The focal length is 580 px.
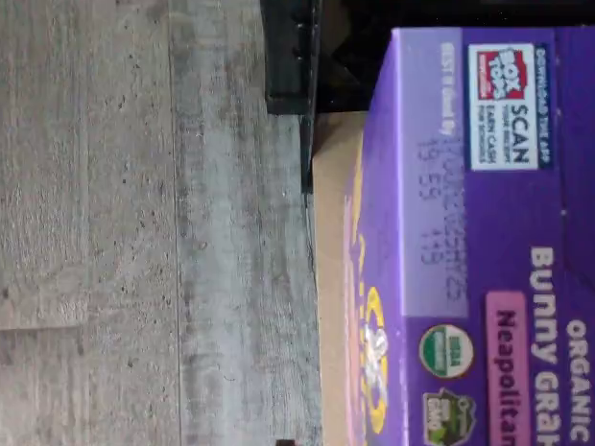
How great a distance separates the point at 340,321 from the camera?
304 millimetres

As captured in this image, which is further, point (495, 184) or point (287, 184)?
point (287, 184)

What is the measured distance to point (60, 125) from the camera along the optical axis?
0.393m

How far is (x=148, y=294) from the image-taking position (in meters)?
0.379

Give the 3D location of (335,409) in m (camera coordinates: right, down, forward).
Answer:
(0.020, 0.098, 0.304)

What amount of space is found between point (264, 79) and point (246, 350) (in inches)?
7.22

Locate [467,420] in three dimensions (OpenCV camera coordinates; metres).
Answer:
(0.031, 0.036, 0.105)

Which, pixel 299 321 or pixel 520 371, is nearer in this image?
pixel 520 371

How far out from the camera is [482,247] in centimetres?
10.9

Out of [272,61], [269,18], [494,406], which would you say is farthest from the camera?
[272,61]

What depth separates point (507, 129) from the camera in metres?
0.111

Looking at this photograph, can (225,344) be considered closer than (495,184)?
No

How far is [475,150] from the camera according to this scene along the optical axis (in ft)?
0.364

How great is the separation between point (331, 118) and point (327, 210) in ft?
0.170

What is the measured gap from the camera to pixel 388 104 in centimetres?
12.5

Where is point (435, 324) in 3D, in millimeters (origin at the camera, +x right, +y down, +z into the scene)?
(26, 19, 108)

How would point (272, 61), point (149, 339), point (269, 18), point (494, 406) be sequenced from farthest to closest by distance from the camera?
point (149, 339), point (272, 61), point (269, 18), point (494, 406)

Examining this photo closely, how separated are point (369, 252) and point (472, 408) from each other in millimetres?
53

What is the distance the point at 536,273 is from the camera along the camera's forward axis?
108 millimetres

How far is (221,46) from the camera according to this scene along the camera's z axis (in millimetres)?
401

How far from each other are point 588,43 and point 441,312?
60 millimetres

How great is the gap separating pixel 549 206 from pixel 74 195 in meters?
0.339

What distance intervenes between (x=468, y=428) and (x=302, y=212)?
28.8cm
